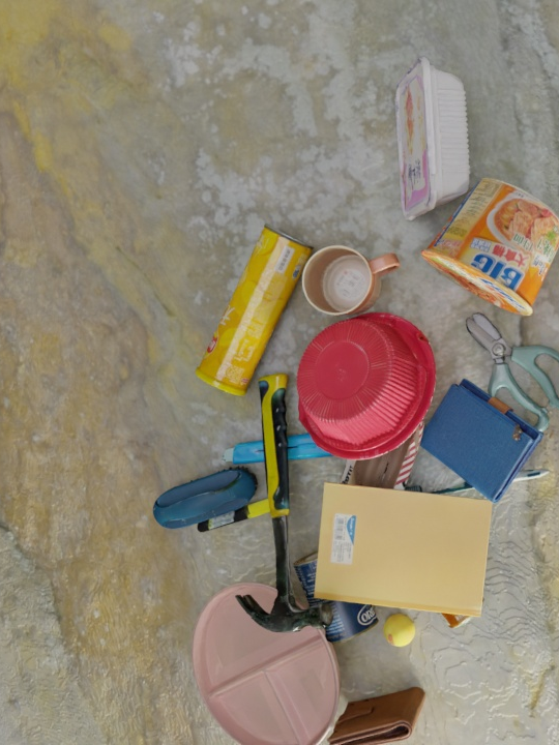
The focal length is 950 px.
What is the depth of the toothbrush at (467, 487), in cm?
120.0
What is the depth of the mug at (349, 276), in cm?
116.8
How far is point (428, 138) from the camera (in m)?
1.111
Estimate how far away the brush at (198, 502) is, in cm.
123.3
